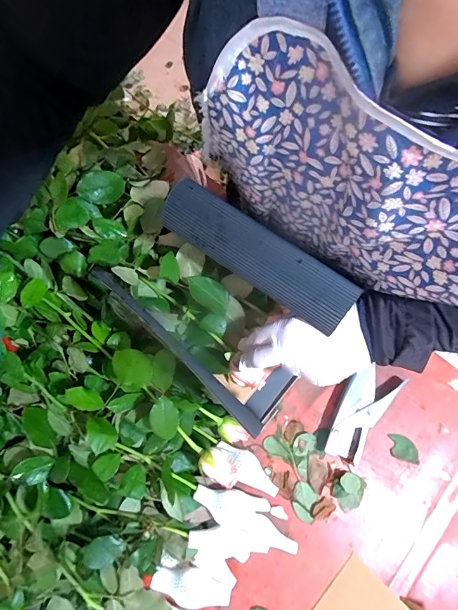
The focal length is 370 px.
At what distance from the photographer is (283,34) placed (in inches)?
8.36

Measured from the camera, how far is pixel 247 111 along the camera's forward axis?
0.261m

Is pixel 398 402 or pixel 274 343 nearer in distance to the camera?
pixel 274 343

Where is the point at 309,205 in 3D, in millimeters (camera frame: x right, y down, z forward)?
(71, -88, 323)

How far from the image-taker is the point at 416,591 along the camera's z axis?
454 mm

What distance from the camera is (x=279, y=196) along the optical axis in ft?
1.133

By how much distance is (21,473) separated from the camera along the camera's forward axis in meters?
0.402

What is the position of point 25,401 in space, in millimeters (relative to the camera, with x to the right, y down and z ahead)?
(-247, 117, 443)

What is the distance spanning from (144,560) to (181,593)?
5.4cm

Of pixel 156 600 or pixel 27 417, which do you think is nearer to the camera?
pixel 156 600

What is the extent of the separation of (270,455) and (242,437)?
2.51 inches

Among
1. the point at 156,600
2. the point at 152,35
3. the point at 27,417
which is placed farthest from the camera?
the point at 27,417

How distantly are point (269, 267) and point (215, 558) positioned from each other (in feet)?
1.088

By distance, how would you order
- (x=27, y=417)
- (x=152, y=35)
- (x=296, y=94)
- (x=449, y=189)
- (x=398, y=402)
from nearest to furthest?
(x=449, y=189)
(x=296, y=94)
(x=152, y=35)
(x=27, y=417)
(x=398, y=402)

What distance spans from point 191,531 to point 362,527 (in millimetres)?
226

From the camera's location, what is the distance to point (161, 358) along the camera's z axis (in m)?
0.399

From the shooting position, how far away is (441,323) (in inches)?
12.68

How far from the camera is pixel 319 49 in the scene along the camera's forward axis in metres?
0.208

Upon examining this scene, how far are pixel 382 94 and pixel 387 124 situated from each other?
1.6 cm

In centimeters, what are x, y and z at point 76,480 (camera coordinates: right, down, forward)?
(-16.6, 19.1, 39.9)

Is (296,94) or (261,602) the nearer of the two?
(296,94)

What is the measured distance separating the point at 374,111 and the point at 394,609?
1.739 ft

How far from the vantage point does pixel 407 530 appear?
0.476 metres
